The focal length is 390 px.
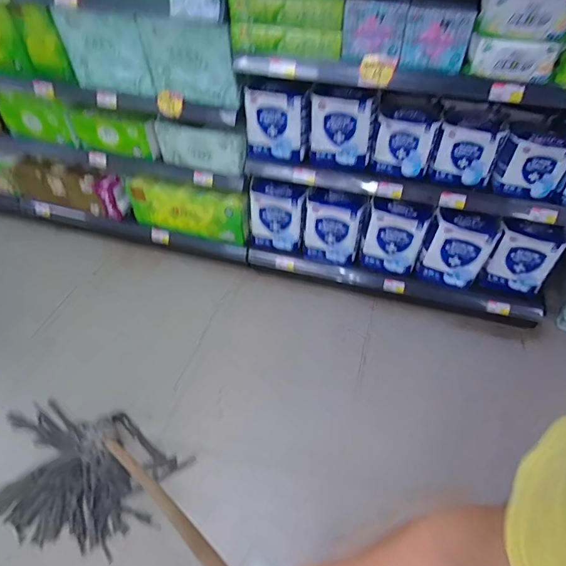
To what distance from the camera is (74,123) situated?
1.762 meters

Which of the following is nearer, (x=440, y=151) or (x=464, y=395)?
(x=440, y=151)

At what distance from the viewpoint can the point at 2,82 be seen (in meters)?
1.710

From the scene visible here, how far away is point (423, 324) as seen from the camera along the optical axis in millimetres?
1831

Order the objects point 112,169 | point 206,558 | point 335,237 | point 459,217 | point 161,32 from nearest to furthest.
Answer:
point 206,558
point 161,32
point 459,217
point 335,237
point 112,169

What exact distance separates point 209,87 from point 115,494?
4.547 feet

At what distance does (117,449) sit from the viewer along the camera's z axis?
46.77 inches

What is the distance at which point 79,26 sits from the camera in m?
1.396

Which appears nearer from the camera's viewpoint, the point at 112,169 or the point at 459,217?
the point at 459,217

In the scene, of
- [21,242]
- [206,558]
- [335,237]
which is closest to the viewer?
[206,558]

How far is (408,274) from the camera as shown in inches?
67.84

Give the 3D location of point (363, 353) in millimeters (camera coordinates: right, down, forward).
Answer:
(379, 327, 1841)

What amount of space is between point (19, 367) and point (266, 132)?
1870 mm

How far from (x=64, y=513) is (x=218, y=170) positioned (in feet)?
4.284

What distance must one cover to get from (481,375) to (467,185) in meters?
0.916

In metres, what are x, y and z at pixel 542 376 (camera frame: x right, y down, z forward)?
(1.216, 0.436, 1.805)

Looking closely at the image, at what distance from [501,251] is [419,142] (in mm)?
623

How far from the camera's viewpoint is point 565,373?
70.73 inches

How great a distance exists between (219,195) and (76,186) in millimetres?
828

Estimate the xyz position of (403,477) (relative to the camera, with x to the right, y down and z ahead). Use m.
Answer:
(0.529, 0.846, 1.731)

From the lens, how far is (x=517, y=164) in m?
1.372

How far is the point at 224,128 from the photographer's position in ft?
4.939

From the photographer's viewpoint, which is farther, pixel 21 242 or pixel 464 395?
pixel 21 242
